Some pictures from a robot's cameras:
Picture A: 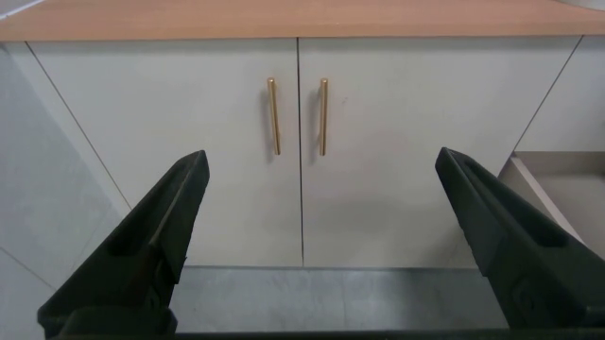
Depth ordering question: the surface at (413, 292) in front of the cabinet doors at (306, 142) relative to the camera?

No

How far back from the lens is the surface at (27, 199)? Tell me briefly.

49.8 cm, roughly.

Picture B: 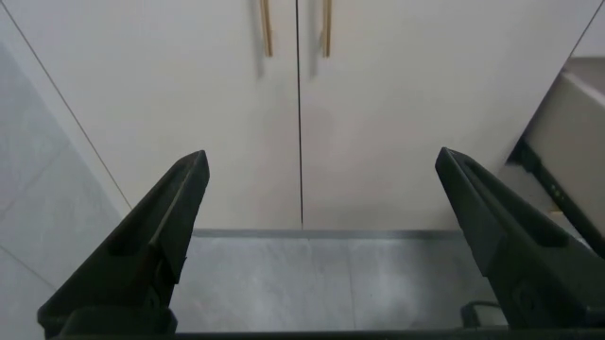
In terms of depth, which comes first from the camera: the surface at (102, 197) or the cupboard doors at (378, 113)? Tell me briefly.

I'd say the cupboard doors at (378, 113).

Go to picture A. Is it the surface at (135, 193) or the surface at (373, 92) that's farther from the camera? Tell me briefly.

It would be the surface at (135, 193).

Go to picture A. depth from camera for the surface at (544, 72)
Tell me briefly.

Around 47.5 cm.

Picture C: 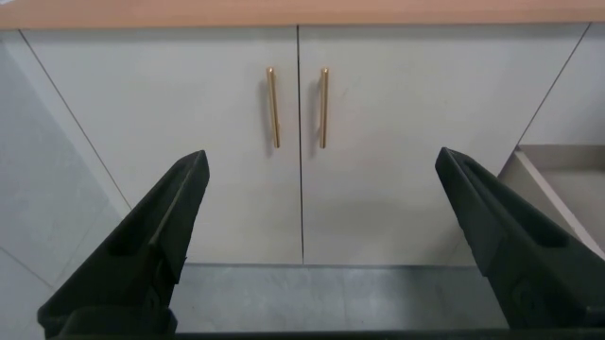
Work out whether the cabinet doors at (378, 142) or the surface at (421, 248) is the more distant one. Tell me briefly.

The surface at (421, 248) lies farther out.

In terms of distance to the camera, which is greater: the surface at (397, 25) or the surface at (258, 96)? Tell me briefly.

The surface at (258, 96) is farther.

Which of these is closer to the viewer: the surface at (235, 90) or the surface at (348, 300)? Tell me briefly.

I'd say the surface at (235, 90).

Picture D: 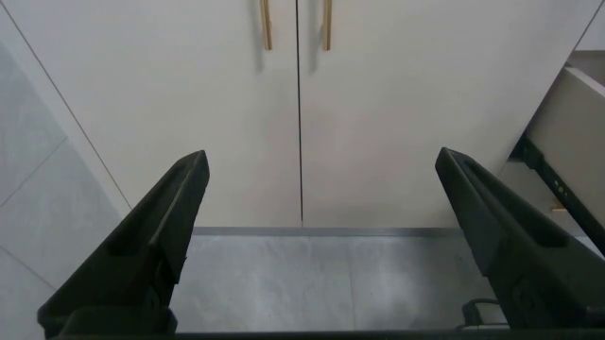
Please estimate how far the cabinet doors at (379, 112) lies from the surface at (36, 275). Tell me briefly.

Somewhere around 64.0 cm.

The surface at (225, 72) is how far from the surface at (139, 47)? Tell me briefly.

They're about 12.6 cm apart.

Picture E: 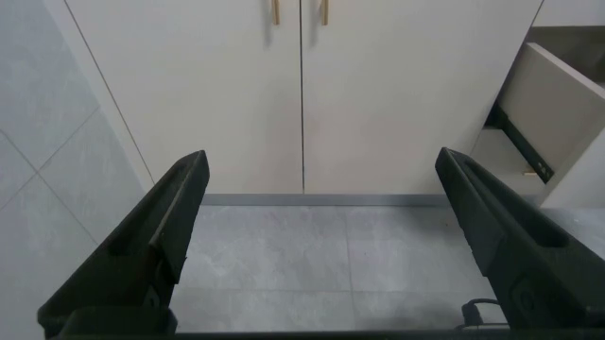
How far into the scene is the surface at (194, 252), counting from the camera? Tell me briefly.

That's 84.9 cm.

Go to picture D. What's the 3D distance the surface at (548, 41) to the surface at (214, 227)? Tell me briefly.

Looks like 79.1 cm.

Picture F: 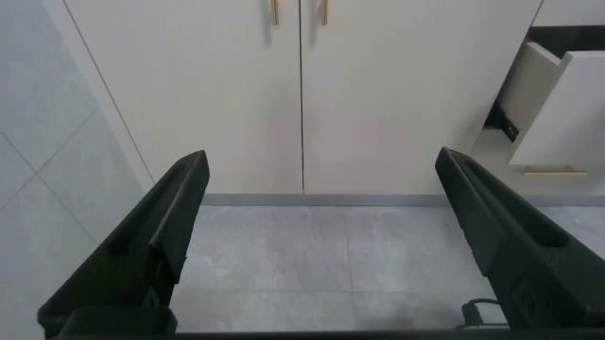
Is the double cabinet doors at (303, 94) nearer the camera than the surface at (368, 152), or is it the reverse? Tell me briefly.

The double cabinet doors at (303, 94) sits closer.

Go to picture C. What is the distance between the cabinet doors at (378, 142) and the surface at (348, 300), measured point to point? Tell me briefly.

~57.3 cm

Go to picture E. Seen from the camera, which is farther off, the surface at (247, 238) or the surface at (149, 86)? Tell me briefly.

The surface at (247, 238) is farther.

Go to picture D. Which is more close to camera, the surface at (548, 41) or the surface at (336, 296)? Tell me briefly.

The closer one is the surface at (548, 41).

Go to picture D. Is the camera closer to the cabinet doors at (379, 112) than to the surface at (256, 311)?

Yes

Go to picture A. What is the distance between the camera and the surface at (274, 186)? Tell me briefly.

Roughly 66.2 cm from the viewpoint.

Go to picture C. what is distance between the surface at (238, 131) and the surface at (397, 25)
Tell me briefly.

Straight line: 30.5 cm.

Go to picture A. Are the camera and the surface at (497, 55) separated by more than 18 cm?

Yes

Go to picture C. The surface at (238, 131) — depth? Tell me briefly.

That's 55.8 cm.

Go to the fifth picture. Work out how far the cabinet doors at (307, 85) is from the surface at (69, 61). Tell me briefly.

Approximately 44.7 cm.

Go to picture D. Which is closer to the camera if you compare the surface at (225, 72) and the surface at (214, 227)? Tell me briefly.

Closer: the surface at (225, 72)

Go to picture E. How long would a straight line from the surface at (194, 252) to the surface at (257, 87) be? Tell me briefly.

Somewhere around 48.9 cm.

